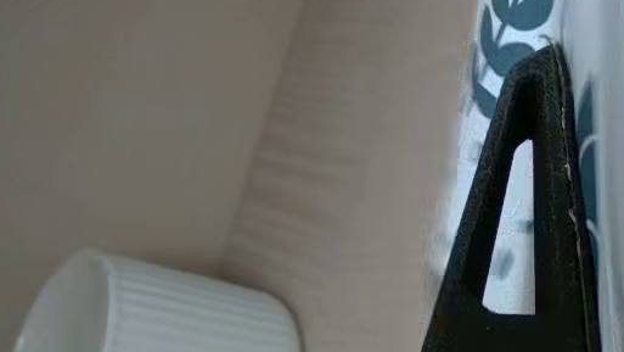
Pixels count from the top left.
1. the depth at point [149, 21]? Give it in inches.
18.2in
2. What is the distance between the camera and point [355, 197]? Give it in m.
0.396m
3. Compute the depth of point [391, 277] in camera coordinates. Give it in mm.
358mm
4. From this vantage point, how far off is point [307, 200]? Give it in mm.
429mm
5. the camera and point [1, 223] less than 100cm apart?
Yep
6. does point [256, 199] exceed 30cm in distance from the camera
Yep
